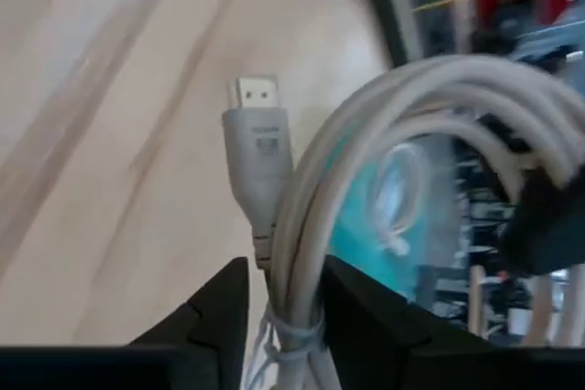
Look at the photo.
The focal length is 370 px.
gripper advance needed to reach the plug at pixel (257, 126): 0.7 centimetres.
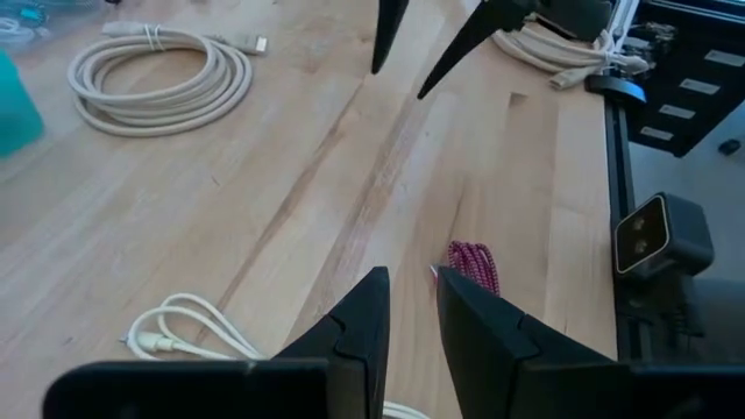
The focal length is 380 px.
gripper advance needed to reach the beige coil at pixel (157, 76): 27.4 centimetres.
